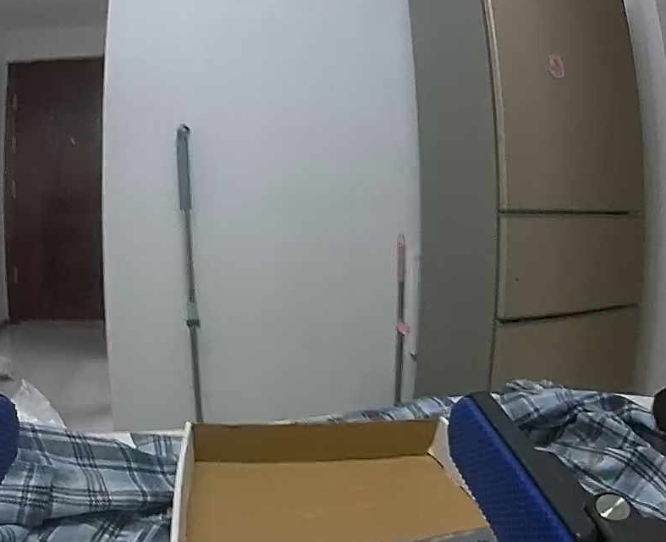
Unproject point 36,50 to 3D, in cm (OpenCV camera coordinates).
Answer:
(-233.2, -179.4, 342.5)

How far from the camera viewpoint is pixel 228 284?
4.841 feet

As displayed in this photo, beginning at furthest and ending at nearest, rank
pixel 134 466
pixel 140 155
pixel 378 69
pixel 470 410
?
pixel 378 69
pixel 140 155
pixel 134 466
pixel 470 410

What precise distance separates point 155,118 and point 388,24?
0.790 m

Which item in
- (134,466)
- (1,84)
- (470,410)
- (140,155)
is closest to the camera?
(470,410)

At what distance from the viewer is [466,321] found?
1341mm

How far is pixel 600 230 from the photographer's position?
1.226m

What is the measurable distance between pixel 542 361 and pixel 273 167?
91.1 cm

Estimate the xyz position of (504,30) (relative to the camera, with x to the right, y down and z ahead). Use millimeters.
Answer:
(429, -553, 1095)

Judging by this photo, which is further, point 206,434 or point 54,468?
point 206,434

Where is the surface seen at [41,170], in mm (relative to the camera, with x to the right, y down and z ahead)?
(-2260, -784, 3563)

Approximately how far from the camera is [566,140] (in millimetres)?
1166

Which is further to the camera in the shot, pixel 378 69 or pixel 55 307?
pixel 55 307

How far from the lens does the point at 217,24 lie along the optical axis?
54.60 inches

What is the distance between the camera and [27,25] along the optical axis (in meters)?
3.354

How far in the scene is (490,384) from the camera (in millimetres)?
1207

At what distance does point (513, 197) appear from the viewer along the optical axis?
1145 millimetres

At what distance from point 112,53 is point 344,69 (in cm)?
69.6

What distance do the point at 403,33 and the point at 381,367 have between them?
1062 millimetres

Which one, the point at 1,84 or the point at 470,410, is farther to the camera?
the point at 1,84

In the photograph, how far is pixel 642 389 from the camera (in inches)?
59.65

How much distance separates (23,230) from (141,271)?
2899 millimetres

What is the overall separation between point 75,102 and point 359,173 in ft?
10.068
